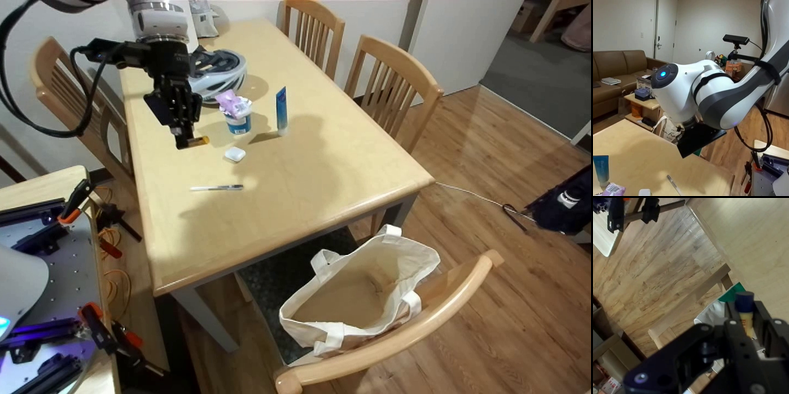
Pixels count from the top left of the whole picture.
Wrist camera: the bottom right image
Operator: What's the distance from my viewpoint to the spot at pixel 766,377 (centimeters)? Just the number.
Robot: 7.4
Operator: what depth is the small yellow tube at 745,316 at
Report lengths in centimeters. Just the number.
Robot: 15.1
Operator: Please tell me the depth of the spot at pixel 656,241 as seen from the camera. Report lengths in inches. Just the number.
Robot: 69.0
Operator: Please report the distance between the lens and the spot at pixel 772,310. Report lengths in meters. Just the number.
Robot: 0.409
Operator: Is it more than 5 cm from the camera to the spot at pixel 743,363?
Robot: Yes
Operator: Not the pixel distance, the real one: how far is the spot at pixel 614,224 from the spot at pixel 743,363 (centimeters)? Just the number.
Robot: 41.8
